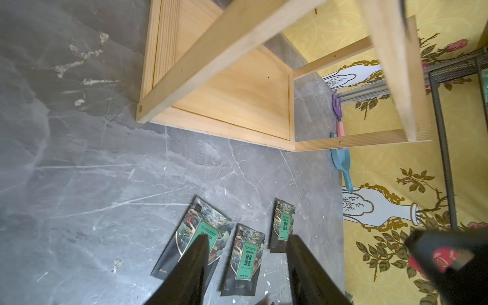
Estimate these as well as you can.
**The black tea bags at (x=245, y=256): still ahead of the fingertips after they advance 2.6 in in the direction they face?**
Yep.

